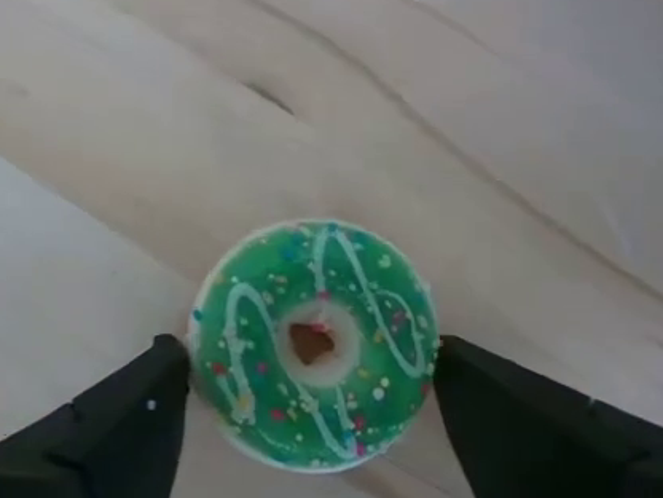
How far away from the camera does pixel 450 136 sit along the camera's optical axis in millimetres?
120

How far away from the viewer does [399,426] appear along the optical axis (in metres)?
0.096

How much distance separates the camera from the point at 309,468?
92 mm

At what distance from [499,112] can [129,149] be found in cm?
8.3

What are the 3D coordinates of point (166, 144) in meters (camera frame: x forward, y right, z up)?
(0.113, -0.037, 0.023)

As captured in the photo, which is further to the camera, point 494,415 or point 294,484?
point 294,484

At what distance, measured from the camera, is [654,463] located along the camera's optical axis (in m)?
0.061

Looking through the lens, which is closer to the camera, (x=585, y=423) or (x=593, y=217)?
(x=585, y=423)

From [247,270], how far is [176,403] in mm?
27

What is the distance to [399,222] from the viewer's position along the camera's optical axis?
11.7 cm

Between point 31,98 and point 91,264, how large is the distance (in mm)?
41

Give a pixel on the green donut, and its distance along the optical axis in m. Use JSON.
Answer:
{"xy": [313, 347], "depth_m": 0.098}

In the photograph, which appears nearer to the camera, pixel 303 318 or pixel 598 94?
pixel 303 318

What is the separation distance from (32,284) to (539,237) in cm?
11.3

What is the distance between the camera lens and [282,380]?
9.2 centimetres

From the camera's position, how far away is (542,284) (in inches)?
4.68

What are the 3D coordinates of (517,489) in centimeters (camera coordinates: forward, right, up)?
(8.1, 2.8, -3.6)

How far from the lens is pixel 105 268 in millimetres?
110
